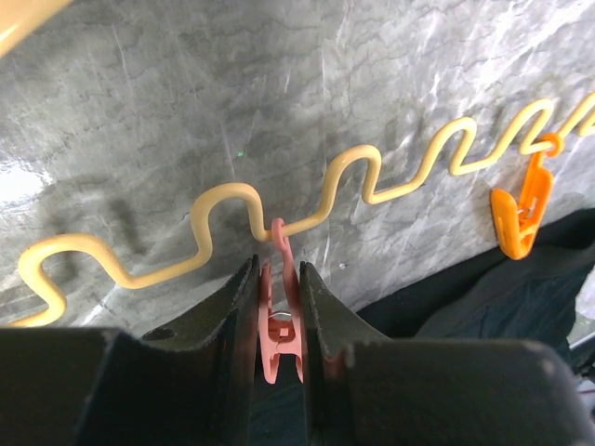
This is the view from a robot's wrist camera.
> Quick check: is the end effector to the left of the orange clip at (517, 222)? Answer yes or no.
Yes.
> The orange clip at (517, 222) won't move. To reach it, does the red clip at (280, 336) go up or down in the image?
Up.
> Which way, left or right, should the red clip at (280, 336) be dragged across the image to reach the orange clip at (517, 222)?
Right.
